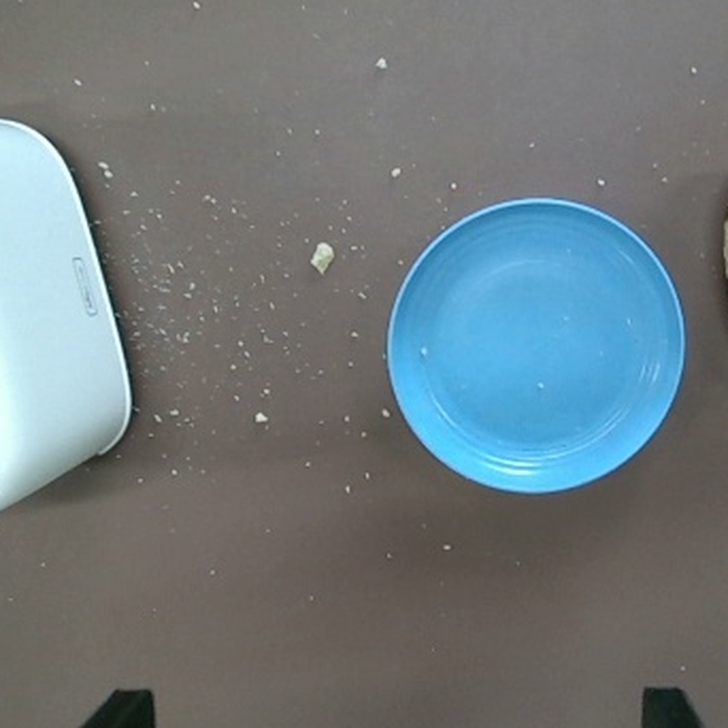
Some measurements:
Query: If the photo were mistakenly rotated 180 degrees and then flipped top-to-bottom, which side of centre would the blue plate at [535, 352] be on, left or right?
A. left
B. right
Result: A.
Query: Which vertical edge of the frame is not the closest one to the blue plate at [535, 352], left or right?
A. right
B. left
Result: B.
